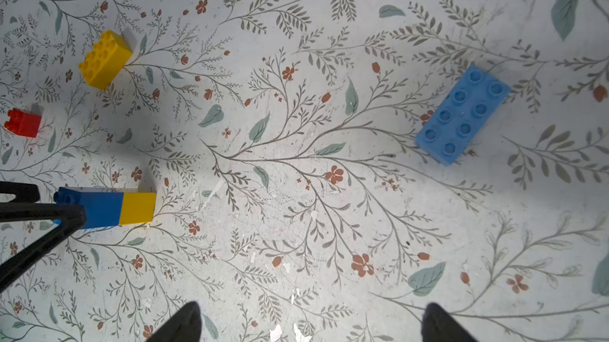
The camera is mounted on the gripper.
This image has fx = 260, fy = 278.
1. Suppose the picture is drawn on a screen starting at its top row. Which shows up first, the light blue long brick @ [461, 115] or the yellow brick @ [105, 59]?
The yellow brick
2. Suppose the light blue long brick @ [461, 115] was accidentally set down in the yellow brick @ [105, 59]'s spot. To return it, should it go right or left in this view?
Right
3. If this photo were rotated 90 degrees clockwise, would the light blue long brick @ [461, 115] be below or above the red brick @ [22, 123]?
Below
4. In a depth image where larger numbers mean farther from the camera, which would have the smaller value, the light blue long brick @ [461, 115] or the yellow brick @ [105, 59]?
The light blue long brick
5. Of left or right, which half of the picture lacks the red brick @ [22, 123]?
Right
